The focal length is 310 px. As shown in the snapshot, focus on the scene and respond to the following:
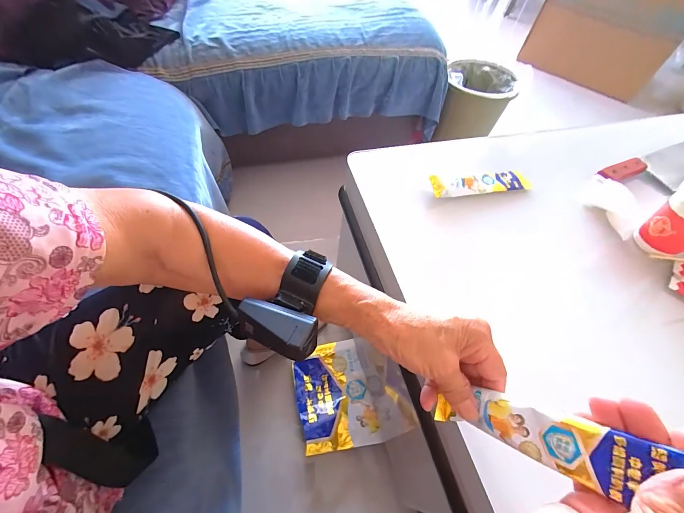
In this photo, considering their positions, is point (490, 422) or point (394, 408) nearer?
point (490, 422)

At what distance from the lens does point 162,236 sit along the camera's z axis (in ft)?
0.842

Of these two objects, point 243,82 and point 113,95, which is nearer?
point 113,95

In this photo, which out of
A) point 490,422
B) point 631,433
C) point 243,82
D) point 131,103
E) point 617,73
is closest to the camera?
point 631,433

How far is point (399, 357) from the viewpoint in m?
0.251

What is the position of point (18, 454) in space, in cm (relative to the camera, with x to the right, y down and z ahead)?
(-20.9, 12.8, 19.1)

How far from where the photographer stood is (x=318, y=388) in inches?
27.25

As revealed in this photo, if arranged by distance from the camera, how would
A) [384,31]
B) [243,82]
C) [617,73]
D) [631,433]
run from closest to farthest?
[631,433] < [243,82] < [384,31] < [617,73]

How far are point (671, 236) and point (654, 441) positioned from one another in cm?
36.7

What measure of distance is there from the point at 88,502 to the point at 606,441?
43.5 cm

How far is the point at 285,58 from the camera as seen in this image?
82.9cm

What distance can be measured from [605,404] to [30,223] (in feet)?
1.212

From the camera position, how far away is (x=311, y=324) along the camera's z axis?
24.8cm

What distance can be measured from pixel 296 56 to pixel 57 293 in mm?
838

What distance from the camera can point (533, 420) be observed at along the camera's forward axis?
0.228 meters

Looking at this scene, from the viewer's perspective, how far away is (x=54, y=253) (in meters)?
0.187

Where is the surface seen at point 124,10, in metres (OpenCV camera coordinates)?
(-0.543, -0.612, 0.773)

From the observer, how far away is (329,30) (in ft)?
2.871

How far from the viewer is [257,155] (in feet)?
4.120

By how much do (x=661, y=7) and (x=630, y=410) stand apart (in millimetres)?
2049

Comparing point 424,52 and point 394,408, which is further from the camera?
point 424,52

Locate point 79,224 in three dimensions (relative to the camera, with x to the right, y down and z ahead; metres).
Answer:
(-0.176, -0.021, 0.204)

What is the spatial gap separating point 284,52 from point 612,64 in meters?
1.767
